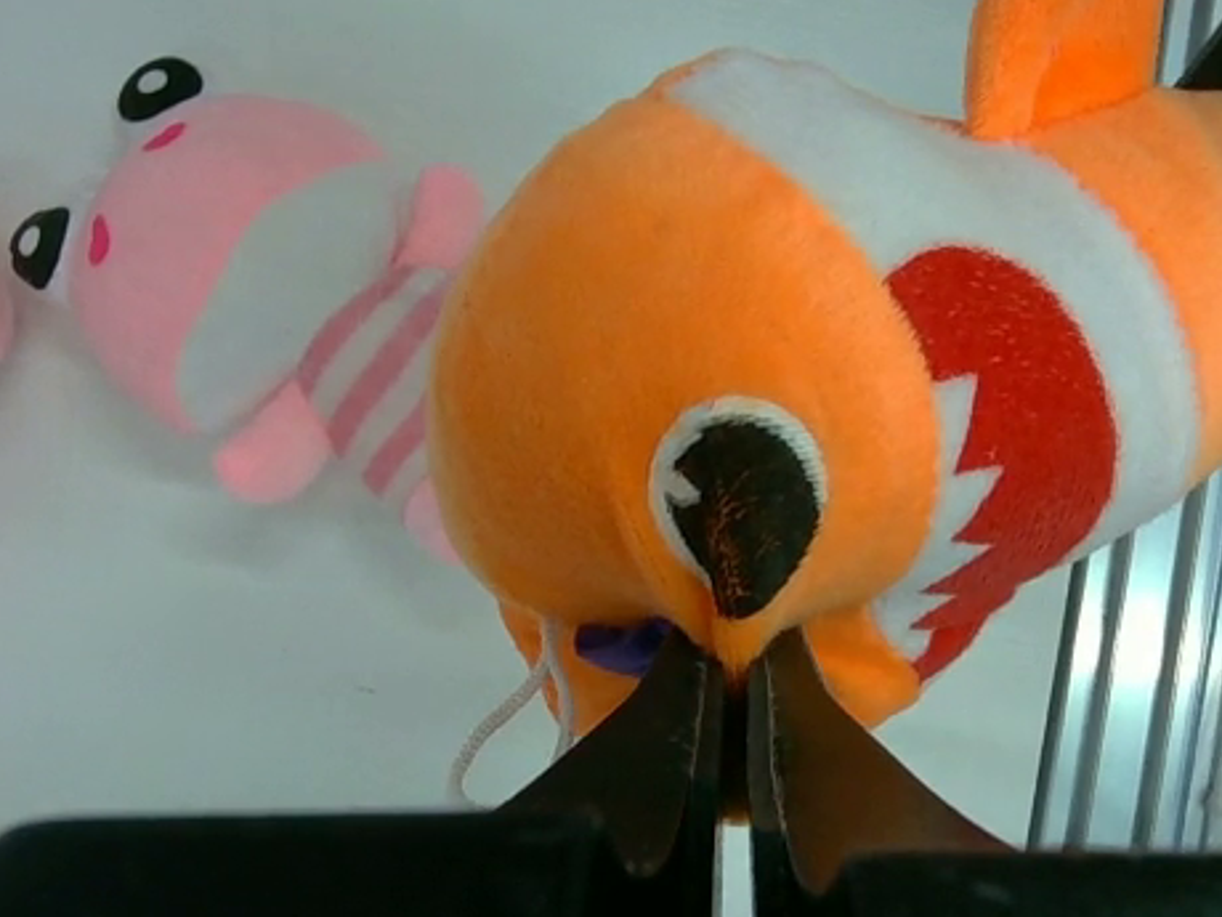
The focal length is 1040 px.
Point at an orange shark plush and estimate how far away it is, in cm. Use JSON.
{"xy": [819, 357], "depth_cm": 11.7}
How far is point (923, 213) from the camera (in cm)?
12.7
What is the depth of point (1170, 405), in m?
0.145
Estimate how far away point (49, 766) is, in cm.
37.5
